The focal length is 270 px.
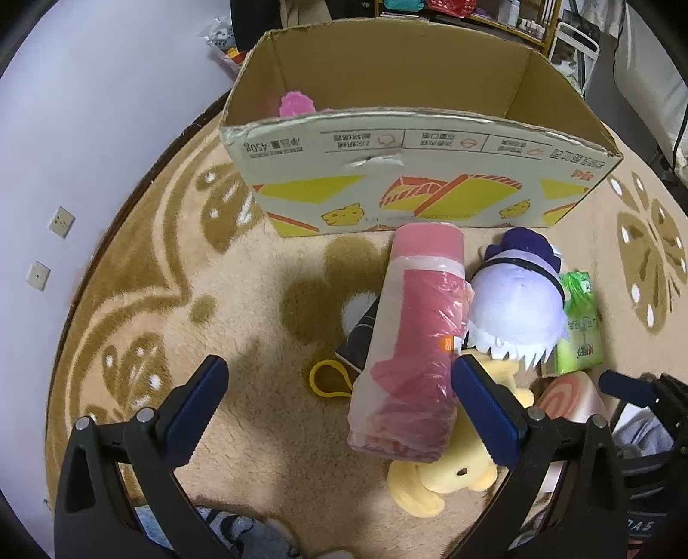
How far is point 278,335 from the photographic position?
6.59 inches

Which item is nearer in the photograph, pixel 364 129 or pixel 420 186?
pixel 364 129

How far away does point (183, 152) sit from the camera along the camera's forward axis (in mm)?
267

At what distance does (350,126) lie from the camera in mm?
95

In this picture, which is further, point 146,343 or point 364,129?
point 146,343

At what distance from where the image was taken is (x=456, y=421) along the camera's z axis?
10.9 cm

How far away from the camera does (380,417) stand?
0.10 metres

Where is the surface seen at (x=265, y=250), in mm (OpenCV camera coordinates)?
(-56, -22, 192)

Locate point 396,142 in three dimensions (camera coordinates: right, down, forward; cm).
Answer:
(2.5, -6.1, 10.5)

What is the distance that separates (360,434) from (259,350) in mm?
89

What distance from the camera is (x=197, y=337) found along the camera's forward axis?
166mm

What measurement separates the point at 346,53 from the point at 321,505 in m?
0.34

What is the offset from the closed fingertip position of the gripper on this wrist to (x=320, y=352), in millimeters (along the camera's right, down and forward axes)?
(-13, 10, 33)

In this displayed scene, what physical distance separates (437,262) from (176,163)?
0.31 m

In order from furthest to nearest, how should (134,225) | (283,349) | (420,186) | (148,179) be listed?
(148,179)
(134,225)
(283,349)
(420,186)

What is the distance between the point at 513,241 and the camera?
155mm

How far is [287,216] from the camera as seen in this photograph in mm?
165

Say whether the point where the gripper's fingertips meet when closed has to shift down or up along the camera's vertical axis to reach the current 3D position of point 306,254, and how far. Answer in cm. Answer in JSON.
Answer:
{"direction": "up", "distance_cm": 5.4}

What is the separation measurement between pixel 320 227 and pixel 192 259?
0.12 meters

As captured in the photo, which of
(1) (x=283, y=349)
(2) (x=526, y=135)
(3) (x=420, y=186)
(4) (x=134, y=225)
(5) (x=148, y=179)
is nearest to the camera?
(2) (x=526, y=135)

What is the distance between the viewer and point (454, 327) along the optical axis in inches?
4.65

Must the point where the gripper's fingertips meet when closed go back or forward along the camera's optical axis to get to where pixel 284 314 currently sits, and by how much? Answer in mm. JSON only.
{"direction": "forward", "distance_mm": 42}

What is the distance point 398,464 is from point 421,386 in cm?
5.7

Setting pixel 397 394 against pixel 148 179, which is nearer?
pixel 397 394

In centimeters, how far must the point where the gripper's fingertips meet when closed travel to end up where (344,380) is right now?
3.7

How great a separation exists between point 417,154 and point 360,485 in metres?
0.19

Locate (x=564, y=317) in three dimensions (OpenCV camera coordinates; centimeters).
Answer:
(14.0, 2.3, 12.0)
